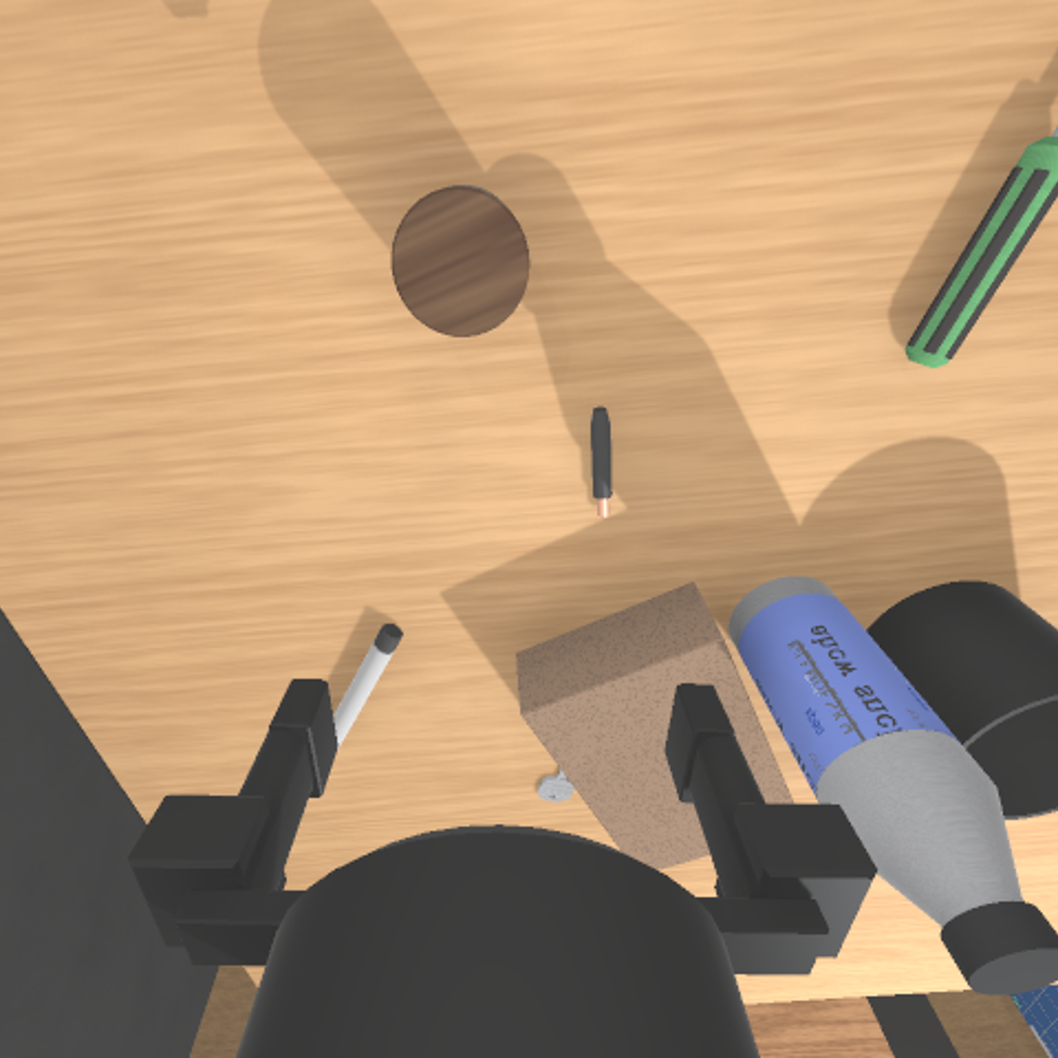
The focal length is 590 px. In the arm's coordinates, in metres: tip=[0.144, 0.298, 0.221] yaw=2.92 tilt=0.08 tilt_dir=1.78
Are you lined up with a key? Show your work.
Key: at (556, 787)
Spot straight below the gripper: (493, 480)
Error right in the picture: about 0.041 m
Error up in the picture: about -0.222 m
Picture right, in the arm's axes = (cos(yaw), sin(yaw)) = (cos(2.92), sin(2.92)) = (-0.976, 0.220)
Picture up, in the arm's axes = (-sin(yaw), cos(yaw)) = (-0.220, -0.976)
Move = error right * picture right + error up * picture up = 0.041 * (-0.976, 0.220) + (-0.222) * (-0.220, -0.976) = (0.009, 0.226) m
Target = tip + move = (0.144, 0.298) + (0.009, 0.226) = (0.153, 0.524) m
Distance to move = sqrt(0.009^2 + 0.226^2) = 0.226 m
Lined up (within 0.02 m)? 0.226 >= 0.02, so no
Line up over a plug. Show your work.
Plug: at (600, 459)
Spot straight below the gripper: (493, 480)
Error right in the picture: about 0.047 m
Error up in the picture: about 0.015 m
Picture right, in the arm's axes = (cos(yaw), sin(yaw)) = (cos(2.92), sin(2.92)) = (-0.976, 0.220)
Picture up, in the arm's axes = (-sin(yaw), cos(yaw)) = (-0.220, -0.976)
Move = error right * picture right + error up * picture up = 0.047 * (-0.976, 0.220) + 0.015 * (-0.220, -0.976) = (-0.049, -0.004) m
Target = tip + move = (0.144, 0.298) + (-0.049, -0.004) = (0.095, 0.294) m
Distance to move = sqrt((-0.049)^2 + (-0.004)^2) = 0.049 m
Already lined up (within 0.02 m)? 0.049 >= 0.02, so no
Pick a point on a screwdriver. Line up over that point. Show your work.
Screwdriver: at (1019, 210)
Spot straight below the gripper: (493, 480)
Error right in the picture: about 0.183 m
Error up in the picture: about 0.111 m
Picture right, in the arm's axes = (cos(yaw), sin(yaw)) = (cos(2.92), sin(2.92)) = (-0.976, 0.220)
Picture up, in the arm's axes = (-sin(yaw), cos(yaw)) = (-0.220, -0.976)
Move = error right * picture right + error up * picture up = 0.183 * (-0.976, 0.220) + 0.111 * (-0.220, -0.976) = (-0.203, -0.068) m
Target = tip + move = (0.144, 0.298) + (-0.203, -0.068) = (-0.059, 0.230) m
Distance to move = sqrt((-0.203)^2 + (-0.068)^2) = 0.214 m
Already lined up (within 0.02 m)? 0.214 >= 0.02, so no
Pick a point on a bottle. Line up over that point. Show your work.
Bottle: at (895, 781)
Spot straight below the gripper: (493, 480)
Error right in the picture: about 0.140 m
Error up in the picture: about -0.062 m
Picture right, in the arm's axes = (cos(yaw), sin(yaw)) = (cos(2.92), sin(2.92)) = (-0.976, 0.220)
Picture up, in the arm's axes = (-sin(yaw), cos(yaw)) = (-0.220, -0.976)
Move = error right * picture right + error up * picture up = 0.140 * (-0.976, 0.220) + (-0.062) * (-0.220, -0.976) = (-0.123, 0.091) m
Target = tip + move = (0.144, 0.298) + (-0.123, 0.091) = (0.021, 0.389) m
Distance to move = sqrt((-0.123)^2 + 0.091^2) = 0.153 m
Already lined up (within 0.02 m)? 0.153 >= 0.02, so no
